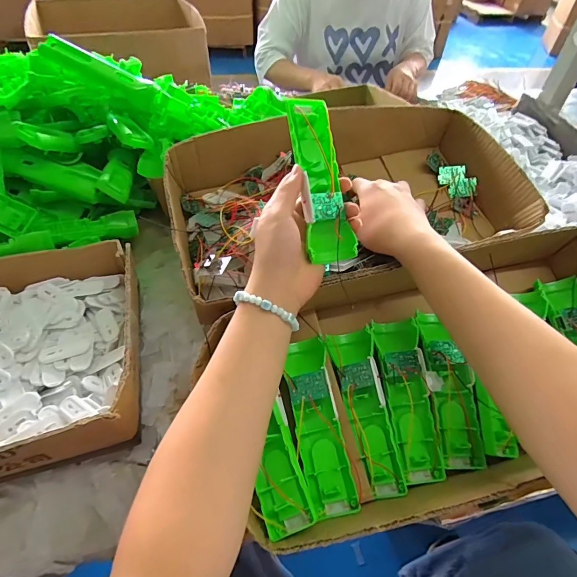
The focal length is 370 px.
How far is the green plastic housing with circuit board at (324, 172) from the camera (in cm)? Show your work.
Edge pixels: (310, 99), (335, 263)
Actual size ≈ 16.2 cm
Size in the image = √((335 - 310)² + (263 - 99)²) = 166 px
Distance = focal length × actual size / size in the image = 370 × 16.2 / 166 = 36.1 cm
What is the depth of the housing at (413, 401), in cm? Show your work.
Edge pixels: (392, 322), (426, 483)
Actual size ≈ 16.7 cm
Size in the image = √((426 - 392)² + (483 - 322)²) = 165 px
Distance = focal length × actual size / size in the image = 370 × 16.7 / 165 = 37.4 cm
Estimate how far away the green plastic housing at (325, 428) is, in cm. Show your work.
Edge pixels: (298, 341), (338, 516)
Actual size ≈ 17.2 cm
Size in the image = √((338 - 298)² + (516 - 341)²) = 180 px
Distance = focal length × actual size / size in the image = 370 × 17.2 / 180 = 35.4 cm
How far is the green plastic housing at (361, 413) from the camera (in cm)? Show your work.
Edge pixels: (347, 333), (384, 498)
Actual size ≈ 16.9 cm
Size in the image = √((384 - 347)² + (498 - 333)²) = 169 px
Distance = focal length × actual size / size in the image = 370 × 16.9 / 169 = 37.0 cm
